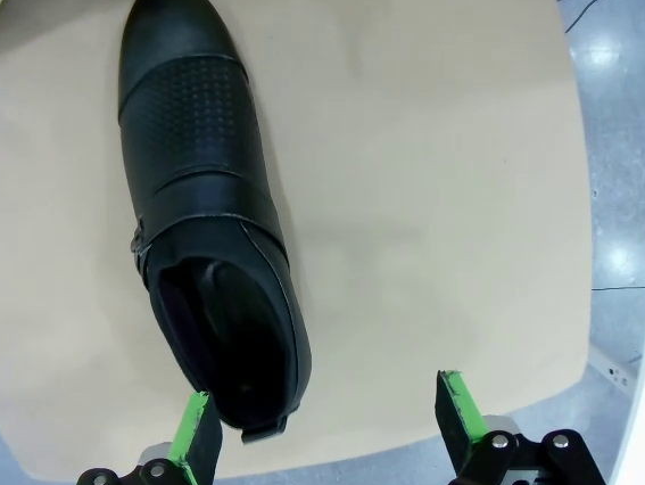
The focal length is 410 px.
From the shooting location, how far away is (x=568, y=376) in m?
0.27

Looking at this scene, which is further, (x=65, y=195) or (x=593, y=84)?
(x=593, y=84)

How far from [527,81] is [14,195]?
394 mm

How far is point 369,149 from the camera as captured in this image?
0.25 metres

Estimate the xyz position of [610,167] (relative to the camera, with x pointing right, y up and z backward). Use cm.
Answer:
(86.7, 23.1, -103.1)

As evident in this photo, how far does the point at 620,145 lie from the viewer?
3.298 ft

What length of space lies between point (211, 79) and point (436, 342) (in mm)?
218

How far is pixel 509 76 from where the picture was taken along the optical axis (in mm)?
226

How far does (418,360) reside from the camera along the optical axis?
27.9cm

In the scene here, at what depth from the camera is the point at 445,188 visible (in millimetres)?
248

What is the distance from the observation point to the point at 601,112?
3.233ft

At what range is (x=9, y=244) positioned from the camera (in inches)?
11.48

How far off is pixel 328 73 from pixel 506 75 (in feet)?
0.36

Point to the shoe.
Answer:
(208, 208)

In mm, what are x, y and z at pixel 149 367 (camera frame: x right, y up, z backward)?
(-139, -100, -305)

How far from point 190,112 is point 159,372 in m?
0.21

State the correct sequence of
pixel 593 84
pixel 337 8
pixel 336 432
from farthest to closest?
1. pixel 593 84
2. pixel 336 432
3. pixel 337 8

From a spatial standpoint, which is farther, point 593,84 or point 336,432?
point 593,84
